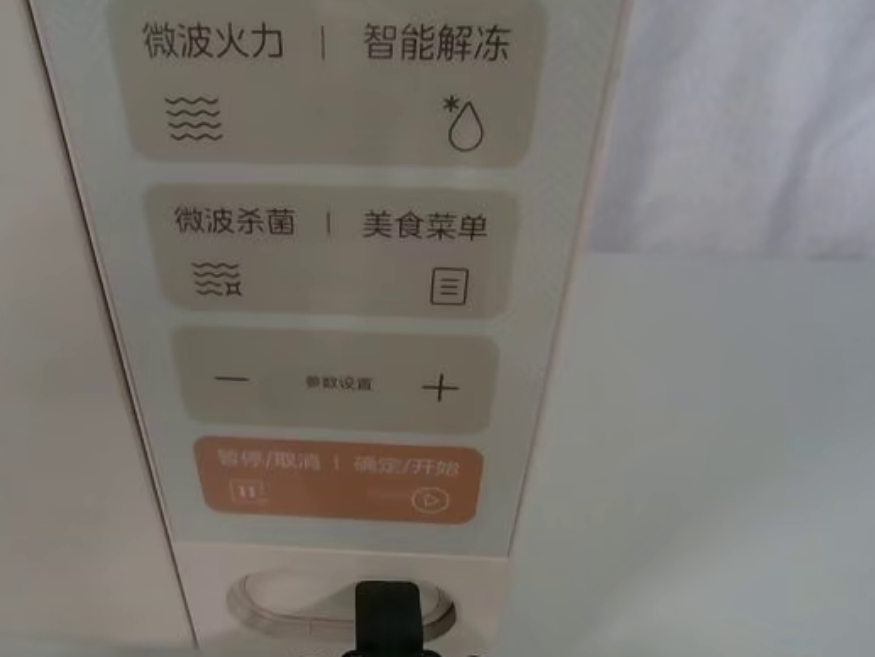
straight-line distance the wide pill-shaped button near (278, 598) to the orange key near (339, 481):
1.9 in
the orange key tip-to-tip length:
2.3 in
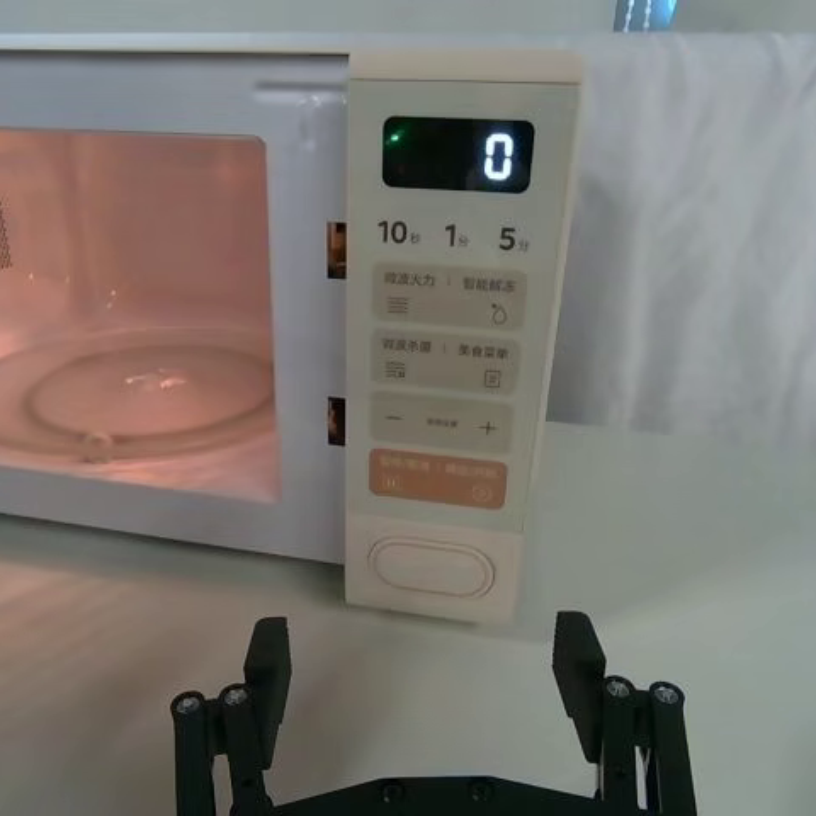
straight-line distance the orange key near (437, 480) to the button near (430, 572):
1.9 in
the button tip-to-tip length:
2.2 in
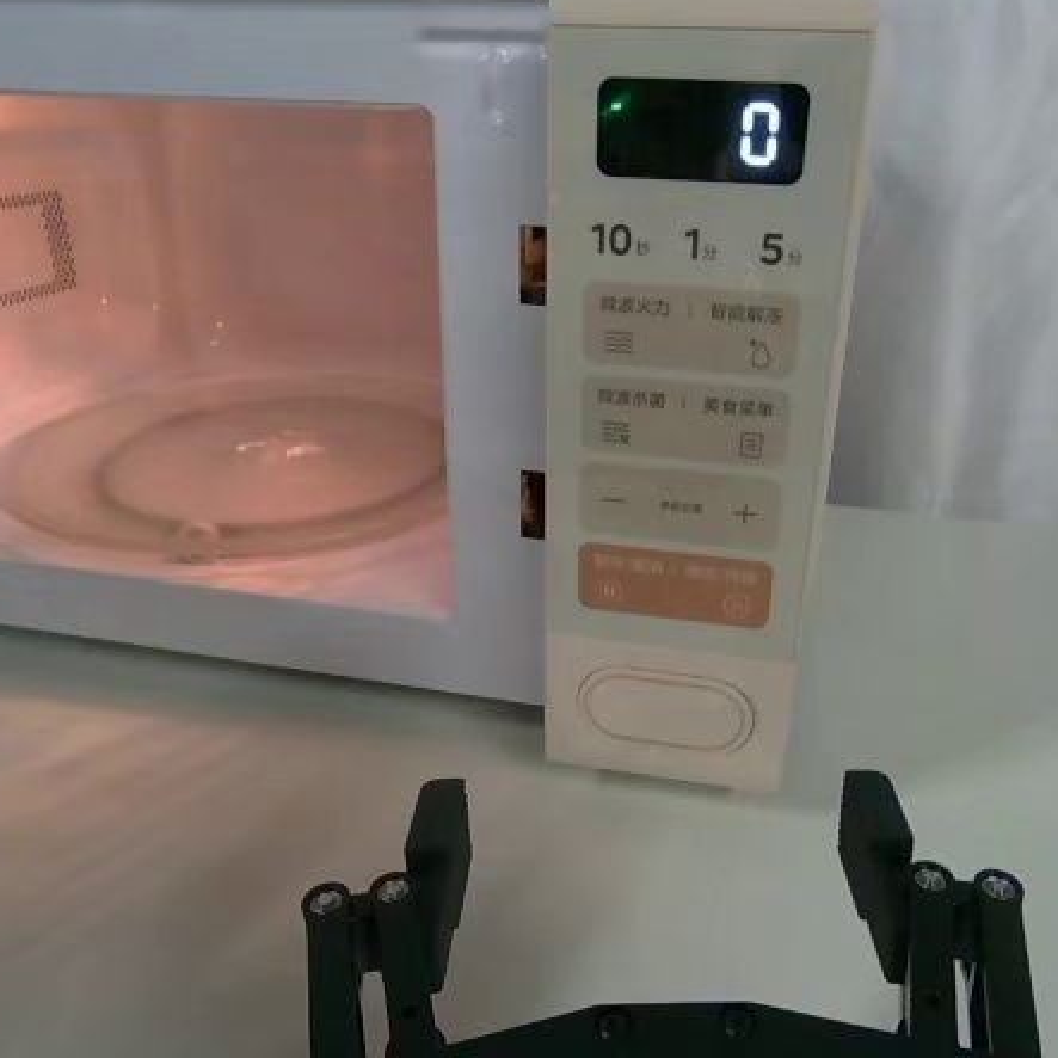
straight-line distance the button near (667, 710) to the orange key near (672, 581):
1.9 in
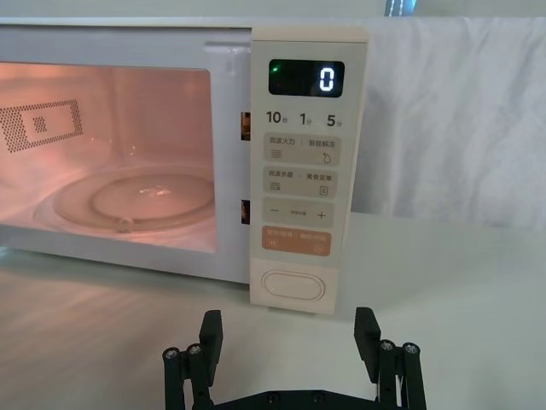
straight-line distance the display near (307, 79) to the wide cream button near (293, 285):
6.9 in
